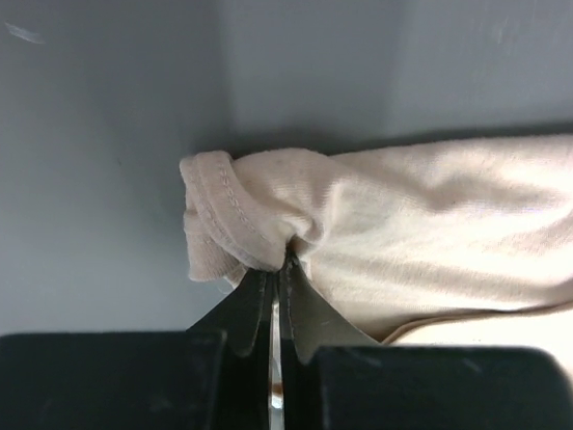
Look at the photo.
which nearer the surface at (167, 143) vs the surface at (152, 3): the surface at (152, 3)
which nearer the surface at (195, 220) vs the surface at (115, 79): the surface at (115, 79)
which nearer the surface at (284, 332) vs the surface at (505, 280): the surface at (284, 332)
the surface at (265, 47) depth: 0.094 m
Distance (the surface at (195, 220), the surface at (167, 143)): 0.026 m
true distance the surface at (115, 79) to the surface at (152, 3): 0.022 m
